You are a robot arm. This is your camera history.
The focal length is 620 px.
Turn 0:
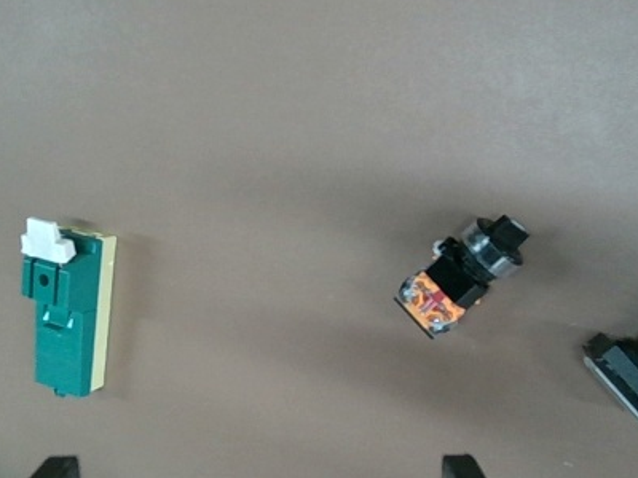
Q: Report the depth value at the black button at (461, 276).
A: 0.341 m
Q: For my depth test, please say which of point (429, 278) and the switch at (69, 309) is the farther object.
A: The switch at (69, 309)
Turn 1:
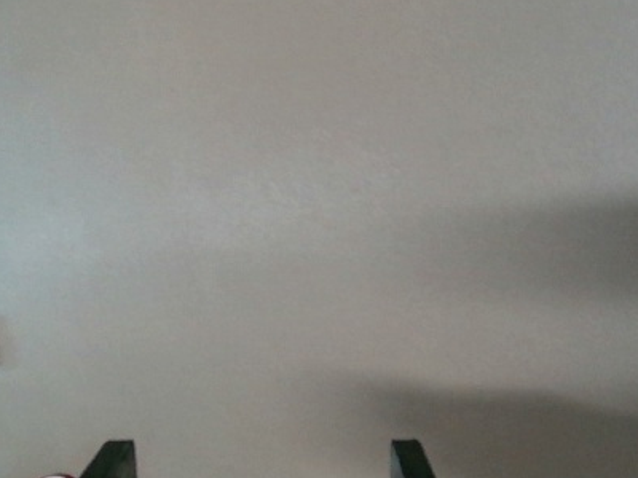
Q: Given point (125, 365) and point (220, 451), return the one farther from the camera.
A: Point (125, 365)
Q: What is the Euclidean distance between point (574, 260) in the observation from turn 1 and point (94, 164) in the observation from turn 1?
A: 0.284 m
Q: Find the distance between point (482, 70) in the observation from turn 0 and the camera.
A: 0.349 m
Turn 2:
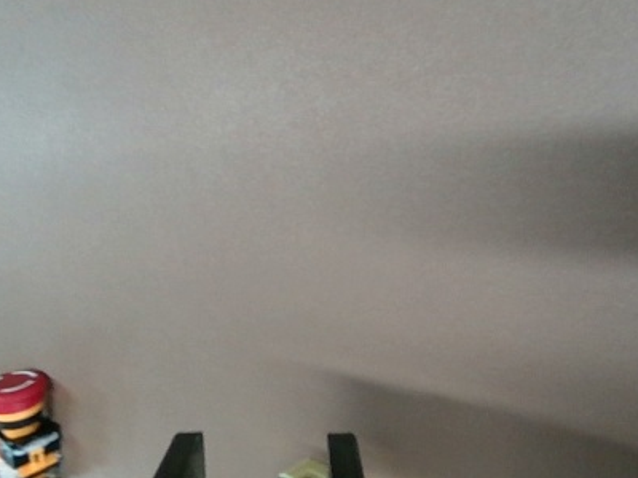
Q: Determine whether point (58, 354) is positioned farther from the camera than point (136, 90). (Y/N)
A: Y
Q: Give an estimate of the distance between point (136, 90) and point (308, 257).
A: 0.119 m
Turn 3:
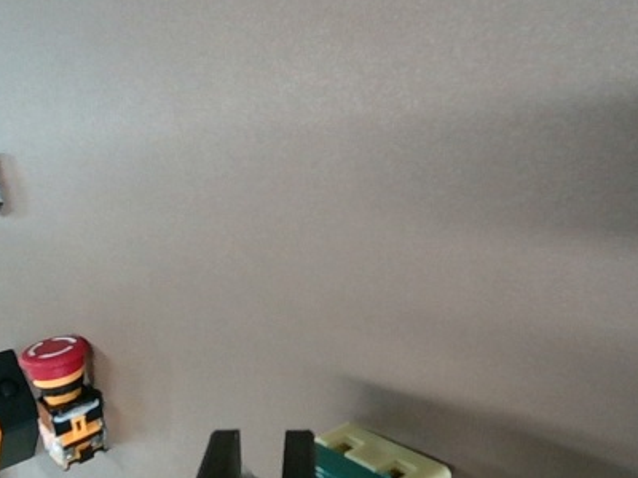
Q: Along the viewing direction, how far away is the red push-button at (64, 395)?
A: 0.364 m
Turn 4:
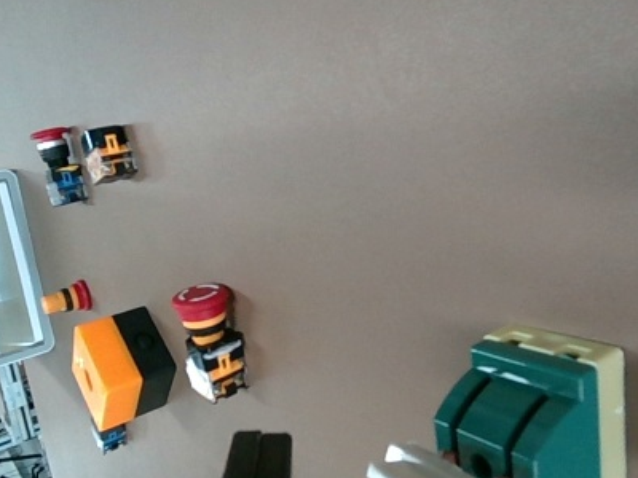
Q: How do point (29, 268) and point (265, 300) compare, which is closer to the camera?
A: Point (265, 300)
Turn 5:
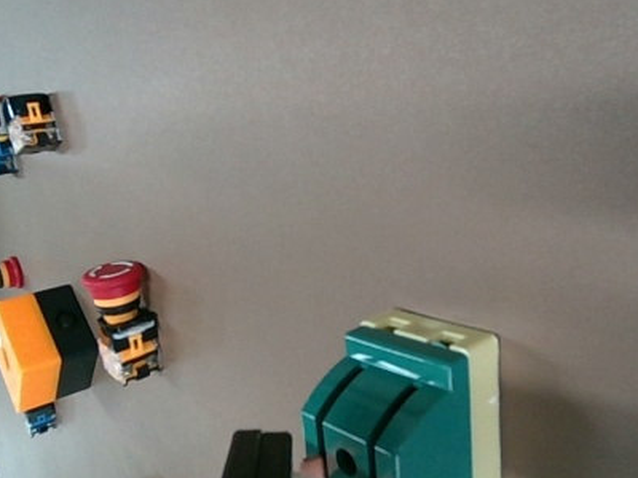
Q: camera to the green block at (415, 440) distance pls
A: 0.170 m
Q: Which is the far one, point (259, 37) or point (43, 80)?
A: Point (43, 80)
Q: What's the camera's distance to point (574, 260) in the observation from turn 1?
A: 0.195 m
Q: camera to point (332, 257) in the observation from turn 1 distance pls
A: 0.259 m
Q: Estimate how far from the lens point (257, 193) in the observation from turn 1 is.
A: 0.284 m
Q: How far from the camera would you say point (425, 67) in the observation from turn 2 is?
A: 0.177 m
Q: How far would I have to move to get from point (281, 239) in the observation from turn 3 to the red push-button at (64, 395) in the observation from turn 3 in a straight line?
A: 0.225 m
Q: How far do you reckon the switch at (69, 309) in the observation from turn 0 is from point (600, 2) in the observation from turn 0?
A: 0.379 m
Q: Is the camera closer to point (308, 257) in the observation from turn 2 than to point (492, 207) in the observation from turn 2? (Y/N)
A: N
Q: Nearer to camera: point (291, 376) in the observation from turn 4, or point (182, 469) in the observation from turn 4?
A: Point (291, 376) in the observation from turn 4
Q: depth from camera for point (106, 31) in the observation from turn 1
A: 0.351 m
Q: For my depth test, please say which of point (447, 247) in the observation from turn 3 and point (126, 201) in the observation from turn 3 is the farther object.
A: Point (126, 201) in the observation from turn 3
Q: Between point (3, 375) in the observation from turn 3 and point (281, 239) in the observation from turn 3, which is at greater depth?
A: Point (3, 375) in the observation from turn 3
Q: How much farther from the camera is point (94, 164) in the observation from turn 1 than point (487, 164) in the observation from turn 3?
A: 0.220 m
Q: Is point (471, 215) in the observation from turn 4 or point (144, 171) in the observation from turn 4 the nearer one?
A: Point (471, 215) in the observation from turn 4
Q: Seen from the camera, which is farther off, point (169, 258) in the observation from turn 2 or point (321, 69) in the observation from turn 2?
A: Point (169, 258) in the observation from turn 2
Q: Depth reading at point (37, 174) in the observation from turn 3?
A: 0.383 m
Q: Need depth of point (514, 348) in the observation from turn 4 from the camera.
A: 0.212 m
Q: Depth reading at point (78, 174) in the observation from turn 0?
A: 0.448 m
